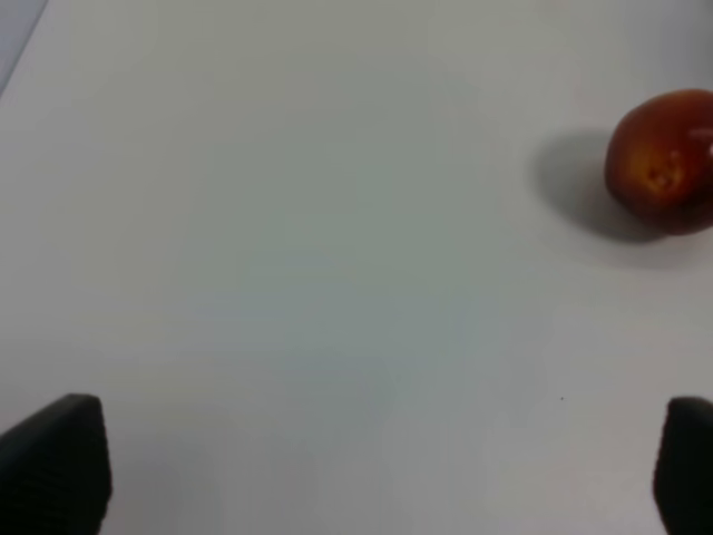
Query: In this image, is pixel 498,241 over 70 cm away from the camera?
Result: No.
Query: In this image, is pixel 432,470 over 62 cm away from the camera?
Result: No.
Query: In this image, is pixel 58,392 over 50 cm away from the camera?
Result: No.
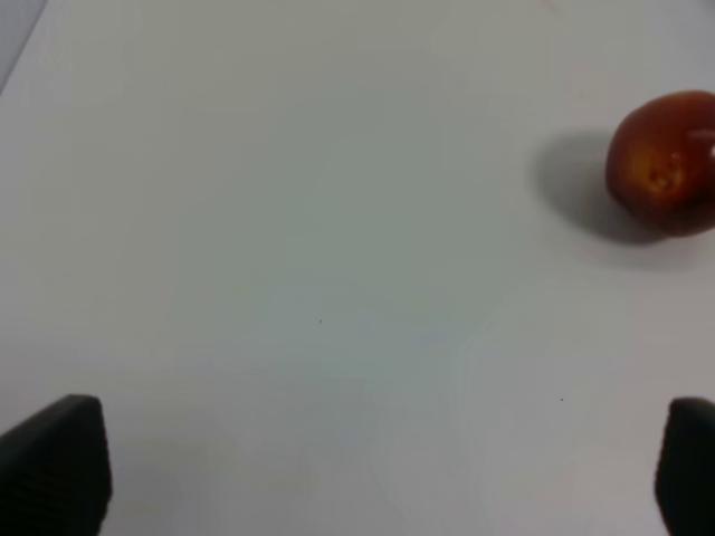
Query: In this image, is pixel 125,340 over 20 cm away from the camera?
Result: Yes.
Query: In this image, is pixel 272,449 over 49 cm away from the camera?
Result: No.
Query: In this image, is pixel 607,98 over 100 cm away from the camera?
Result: No.
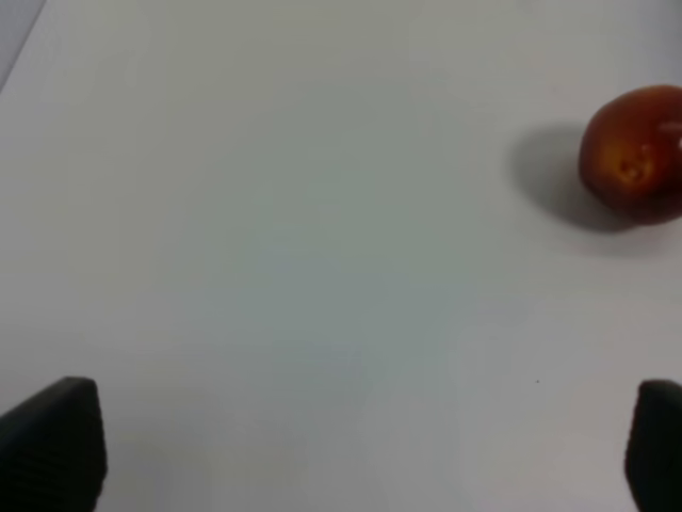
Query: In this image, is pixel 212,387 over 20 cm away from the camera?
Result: Yes.
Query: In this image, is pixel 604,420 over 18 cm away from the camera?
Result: Yes.
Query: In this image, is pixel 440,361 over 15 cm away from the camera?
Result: Yes.
